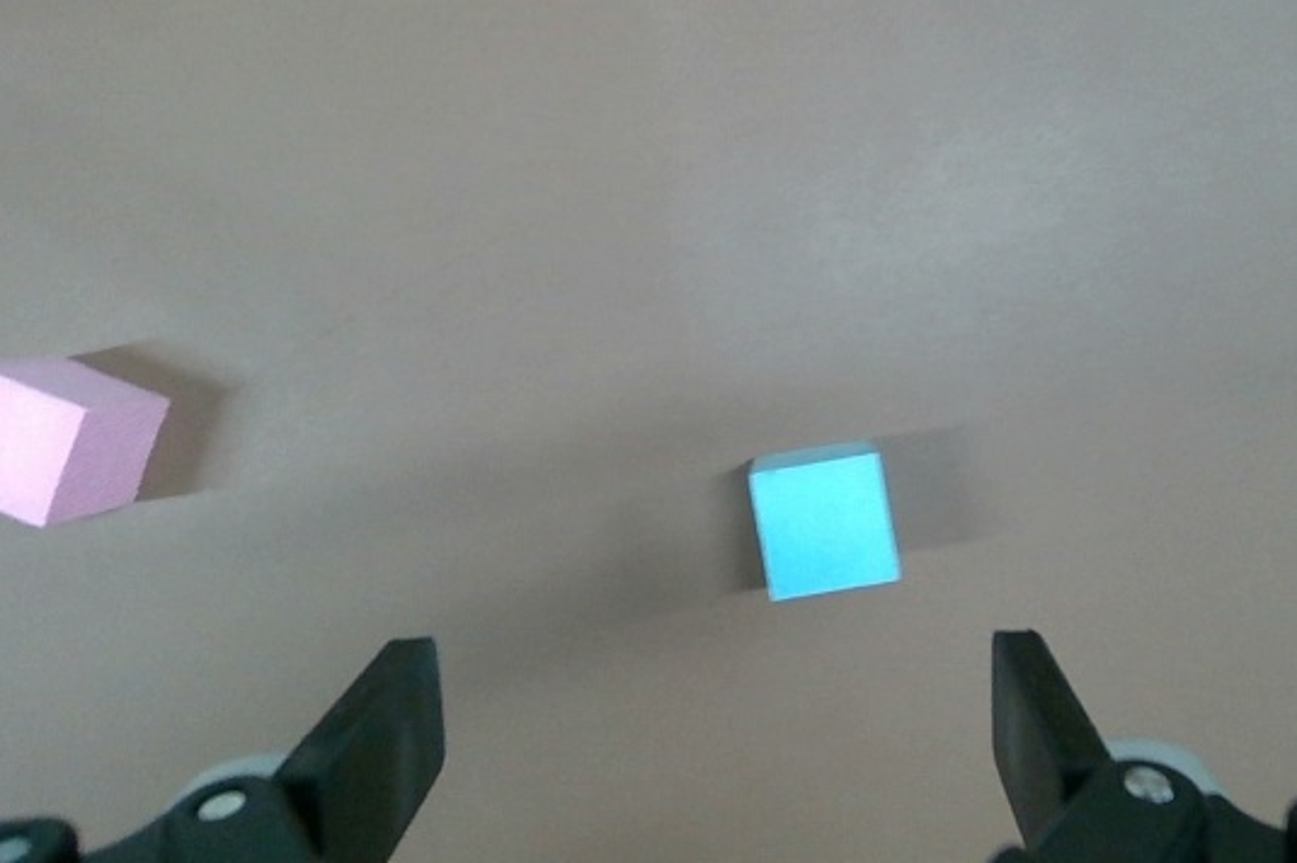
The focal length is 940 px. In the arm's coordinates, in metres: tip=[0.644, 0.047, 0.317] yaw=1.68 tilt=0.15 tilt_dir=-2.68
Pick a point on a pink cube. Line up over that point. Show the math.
Pink cube: pixel (78, 427)
Spot straight below the gripper: (788, 434)
Gap right in the picture ≈ -0.337 m
Gap up in the picture ≈ 0.011 m
Picture right, in the arm's axes = (cos(yaw), sin(yaw)) = (cos(1.68), sin(1.68)) = (-0.109, 0.994)
Picture up, in the arm's axes = (-sin(yaw), cos(yaw)) = (-0.994, -0.109)
Move = gap right × picture right + gap up × picture up = -0.337 × (-0.109, 0.994) + 0.011 × (-0.994, -0.109) = (0.026, -0.336) m
Target = tip + move = (0.644, 0.047) + (0.026, -0.336) = (0.670, -0.289) m
Length of the move = √(0.026² + (-0.336)²) = 0.337 m
Lined up already (within 0.02 m)? 0.337 ≥ 0.02, so no
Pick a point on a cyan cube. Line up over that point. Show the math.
Cyan cube: pixel (820, 500)
Spot straight below the gripper: (788, 434)
Gap right in the picture ≈ 0.016 m
Gap up in the picture ≈ -0.024 m
Picture right, in the arm's axes = (cos(yaw), sin(yaw)) = (cos(1.68), sin(1.68)) = (-0.109, 0.994)
Picture up, in the arm's axes = (-sin(yaw), cos(yaw)) = (-0.994, -0.109)
Move = gap right × picture right + gap up × picture up = 0.016 × (-0.109, 0.994) + (-0.024) × (-0.994, -0.109) = (0.022, 0.019) m
Target = tip + move = (0.644, 0.047) + (0.022, 0.019) = (0.666, 0.066) m
Length of the move = √(0.022² + 0.019²) = 0.029 m
Lined up already (within 0.02 m)? 0.029 ≥ 0.02, so no
